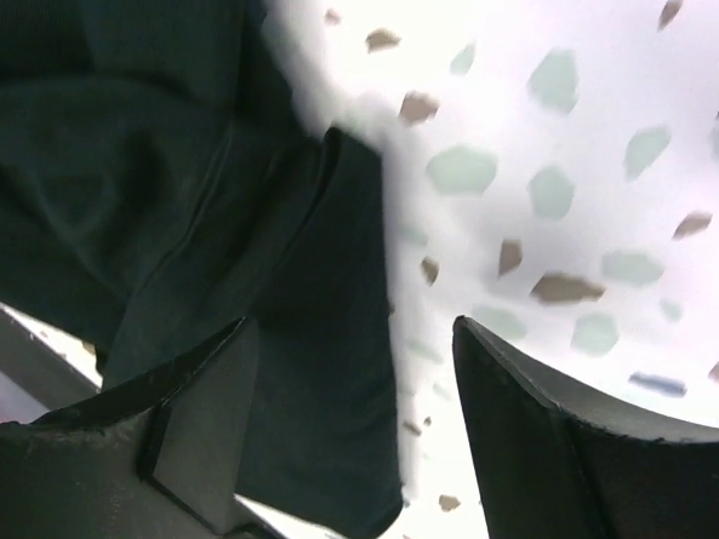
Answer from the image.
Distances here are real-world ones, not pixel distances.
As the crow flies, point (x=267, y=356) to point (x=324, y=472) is 3 inches.
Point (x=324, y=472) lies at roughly 9 inches from the camera.
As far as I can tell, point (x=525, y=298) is 6 inches from the camera.
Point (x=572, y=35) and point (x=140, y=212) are 6 inches apart.
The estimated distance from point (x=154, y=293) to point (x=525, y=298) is 5 inches.
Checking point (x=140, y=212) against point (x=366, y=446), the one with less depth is point (x=140, y=212).
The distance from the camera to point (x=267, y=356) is 7 inches.
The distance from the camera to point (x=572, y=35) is 4 inches.
